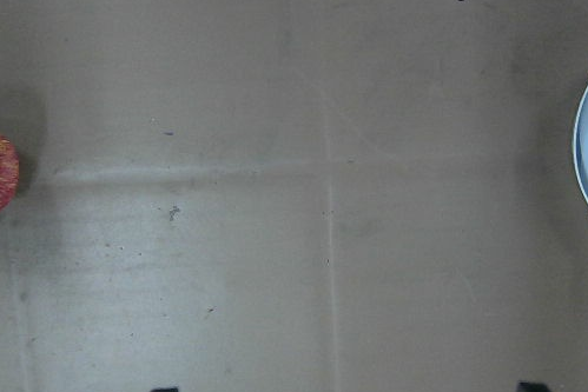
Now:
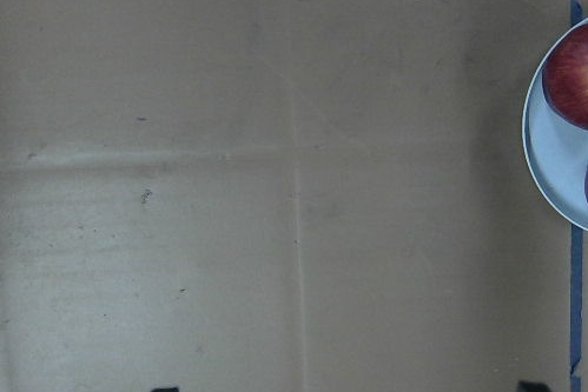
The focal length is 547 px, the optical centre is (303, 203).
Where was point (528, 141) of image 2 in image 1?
[579, 157]
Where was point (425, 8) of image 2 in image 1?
[469, 14]
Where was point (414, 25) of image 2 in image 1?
[456, 32]
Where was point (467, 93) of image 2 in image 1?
[513, 105]
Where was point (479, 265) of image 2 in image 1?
[523, 287]
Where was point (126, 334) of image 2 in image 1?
[153, 354]
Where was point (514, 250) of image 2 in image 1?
[561, 271]
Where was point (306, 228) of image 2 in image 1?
[340, 247]
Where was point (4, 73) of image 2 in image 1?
[28, 86]
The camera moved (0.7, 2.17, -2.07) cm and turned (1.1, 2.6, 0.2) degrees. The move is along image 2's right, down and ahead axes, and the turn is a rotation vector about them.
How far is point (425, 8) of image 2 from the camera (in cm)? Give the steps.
Same point in image 1: (469, 14)
Lens distortion: small
With the camera's turn undone = (469, 14) rotated by (-1.1, -2.6, -0.2) degrees = (441, 27)
Parallax in y = 27 - 8 = 19 px
Pixels from centre = 27 - 203 = -176 px
Depth = (focal length * move down - pixels from centre * move ahead) / parallax = (547 * 2.17 - (-176) * (-2.07)) / 19 = (1186.99 - 364.32) / 19 = 822.67 / 19 = 43.3 cm
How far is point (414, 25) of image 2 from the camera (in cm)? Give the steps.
Same point in image 1: (456, 32)
Lens distortion: small
With the camera's turn undone = (456, 32) rotated by (-1.1, -2.6, -0.2) degrees = (428, 45)
Parallax in y = 45 - 25 = 20 px
Pixels from centre = 45 - 203 = -158 px
Depth = (focal length * move down - pixels from centre * move ahead) / parallax = (547 * 2.17 - (-158) * (-2.07)) / 20 = (1186.99 - 327.06) / 20 = 859.93 / 20 = 43.0 cm
